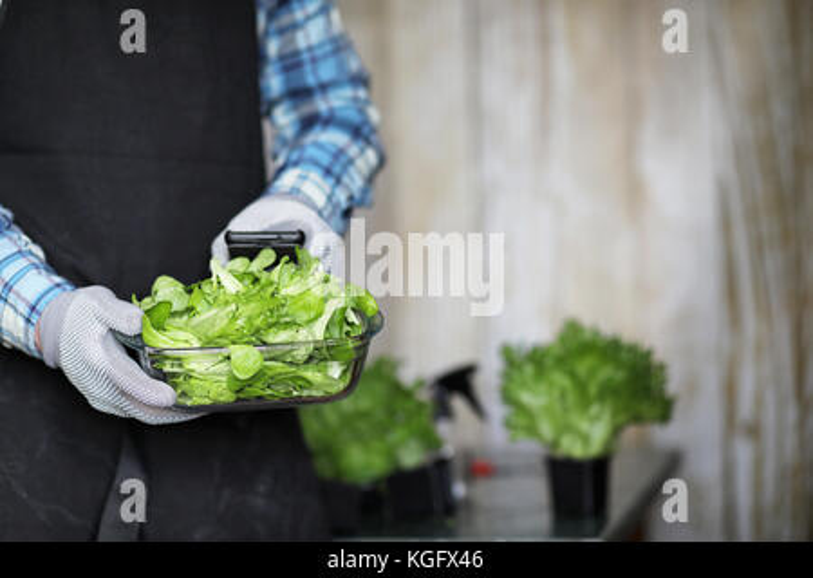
[INFO] the black plant pot seen at x=579, y=486 aperture needed: 0.08 m
[INFO] the potted green plant seen at x=580, y=407 width (real): 0.22 m
[INFO] 3D dist the white work glove seen at x=103, y=356 to the glass bowl seen at x=271, y=378: 0.15 m
[INFO] farther target (the white work glove seen at x=103, y=356, the black plant pot seen at x=579, y=486): the black plant pot
[INFO] Euclidean distance the black plant pot seen at x=579, y=486 to the potted green plant seen at x=580, y=407: 0.10 m
[INFO] closest to lens, the potted green plant seen at x=580, y=407 or the glass bowl seen at x=271, y=378: the glass bowl
[INFO] the white work glove seen at x=103, y=356 width across: 0.09 m
